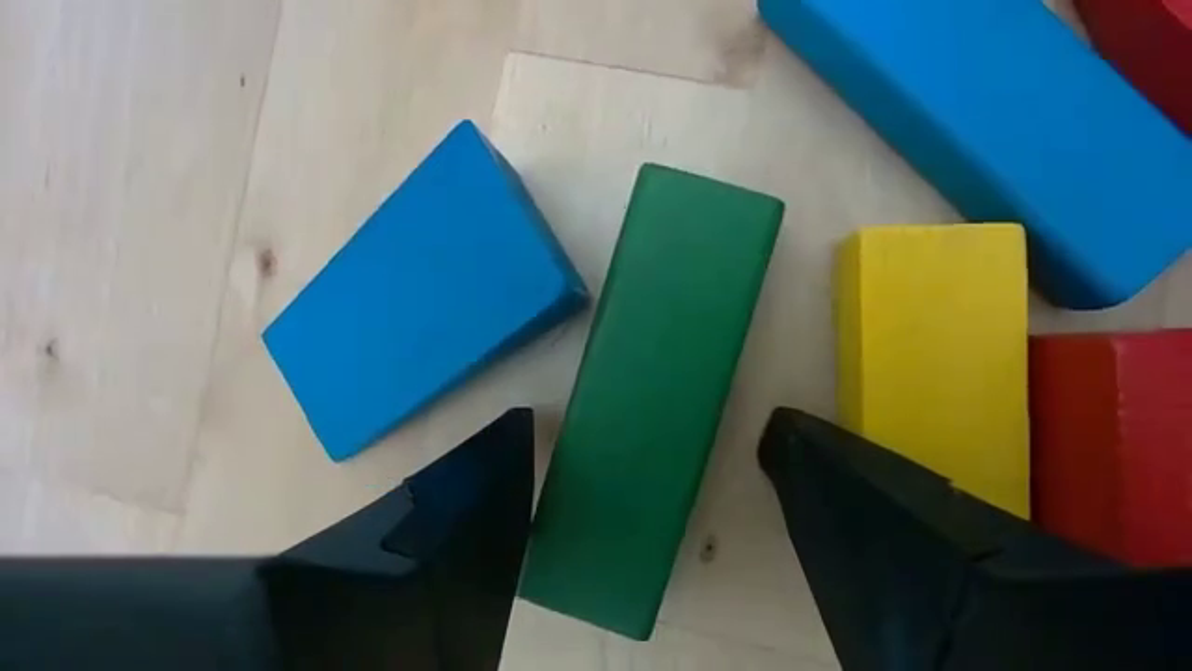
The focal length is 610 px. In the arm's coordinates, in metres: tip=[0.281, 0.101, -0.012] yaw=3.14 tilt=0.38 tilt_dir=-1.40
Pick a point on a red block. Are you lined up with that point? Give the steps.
Red block: at (1110, 379)
Where the gripper would land: (656, 447)
Gap right in the image: about 0.056 m
Gap up in the image: about 0.013 m
Image right, in the arm's axes = (cos(yaw), sin(yaw)) = (cos(3.14), sin(3.14)) = (-1.000, 0.002)
Image up, in the arm's axes = (-sin(yaw), cos(yaw)) = (-0.002, -1.000)
Move = gap right * image right + gap up * image up = 0.056 * (-1.000, 0.002) + 0.013 * (-0.002, -1.000) = (-0.056, -0.013) m
Goal = tip + move = (0.281, 0.101) + (-0.056, -0.013) = (0.225, 0.088) m
Length of the move = sqrt((-0.056)^2 + (-0.013)^2) = 0.057 m
Lined up (within 0.02 m)? 0.057 >= 0.02, so no
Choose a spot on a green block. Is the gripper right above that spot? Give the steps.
Green block: at (701, 224)
Where the gripper would land: (656, 447)
Gap right in the image: about 0.006 m
Gap up in the image: about 0.035 m
Image right, in the arm's axes = (cos(yaw), sin(yaw)) = (cos(3.14), sin(3.14)) = (-1.000, 0.002)
Image up, in the arm's axes = (-sin(yaw), cos(yaw)) = (-0.002, -1.000)
Move = gap right * image right + gap up * image up = 0.006 * (-1.000, 0.002) + 0.035 * (-0.002, -1.000) = (-0.006, -0.035) m
Goal = tip + move = (0.281, 0.101) + (-0.006, -0.035) = (0.275, 0.066) m
Length of the move = sqrt((-0.006)^2 + (-0.035)^2) = 0.036 m
Lined up (within 0.02 m)? 0.036 >= 0.02, so no
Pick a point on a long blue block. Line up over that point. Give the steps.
Long blue block: at (982, 90)
Where the gripper would land: (656, 447)
Gap right in the image: about 0.046 m
Gap up in the image: about 0.053 m
Image right, in the arm's axes = (cos(yaw), sin(yaw)) = (cos(3.14), sin(3.14)) = (-1.000, 0.002)
Image up, in the arm's axes = (-sin(yaw), cos(yaw)) = (-0.002, -1.000)
Move = gap right * image right + gap up * image up = 0.046 * (-1.000, 0.002) + 0.053 * (-0.002, -1.000) = (-0.046, -0.053) m
Goal = tip + move = (0.281, 0.101) + (-0.046, -0.053) = (0.235, 0.048) m
Length of the move = sqrt((-0.046)^2 + (-0.053)^2) = 0.070 m
Lined up before the move (within 0.02 m)? 0.070 >= 0.02, so no
